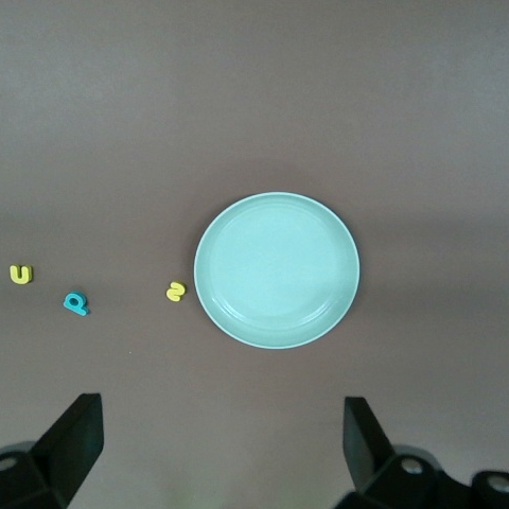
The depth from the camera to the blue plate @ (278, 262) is 51.0 cm.
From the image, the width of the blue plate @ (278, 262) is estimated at 19.8 cm.
